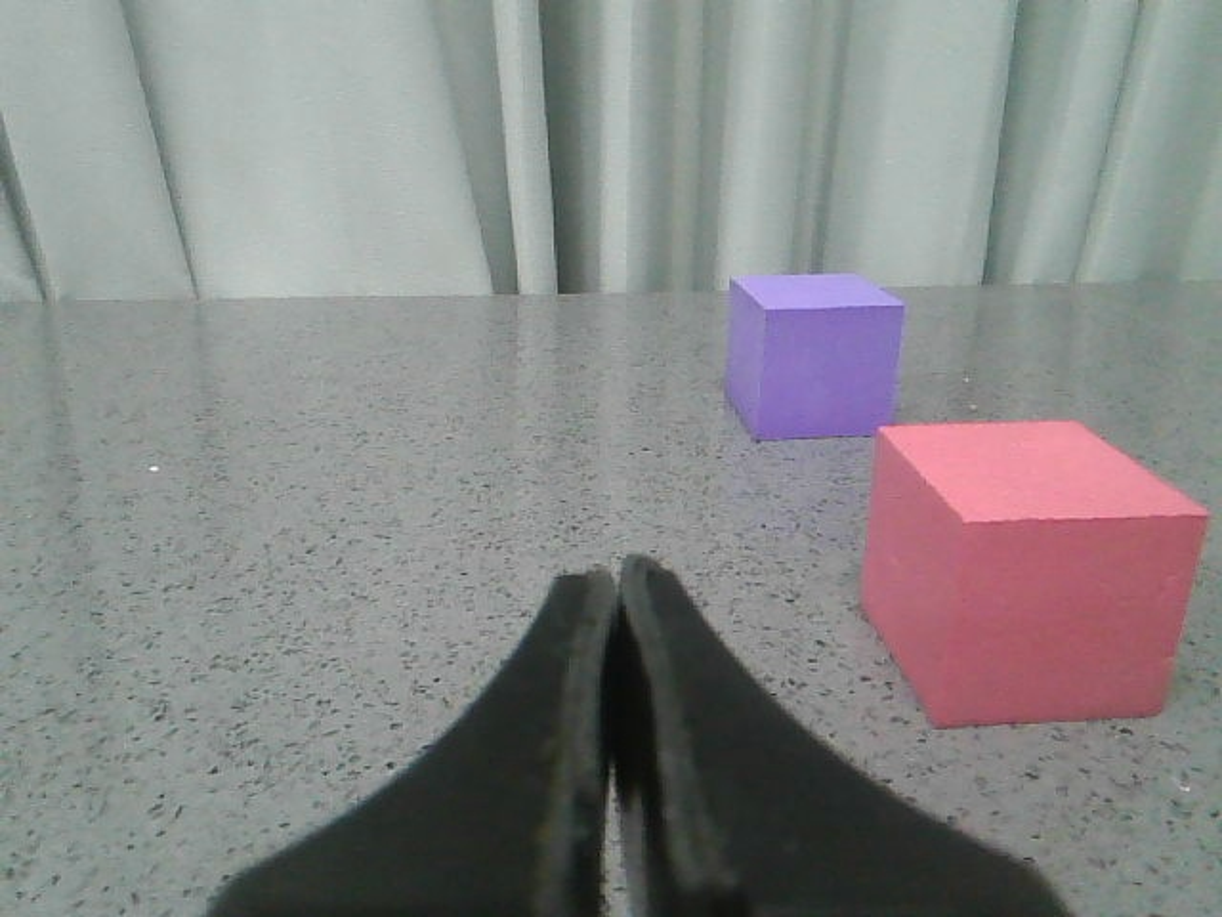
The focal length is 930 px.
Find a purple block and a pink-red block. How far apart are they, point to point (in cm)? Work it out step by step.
Purple block: pixel (812, 352), depth ~ 39.6 cm
Pink-red block: pixel (1033, 558), depth ~ 22.2 cm
Gap in the image plane ~ 6.2 cm
Depth gap = 39.6 - 22.2 = 17.4 cm
Straight-line distance = sqrt(gap in the image plane**2 + depth gap**2) = sqrt(6.2**2 + 17.4**2) = 18.5 cm
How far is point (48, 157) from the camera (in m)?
0.589
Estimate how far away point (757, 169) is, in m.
0.640
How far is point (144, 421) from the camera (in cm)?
43.1
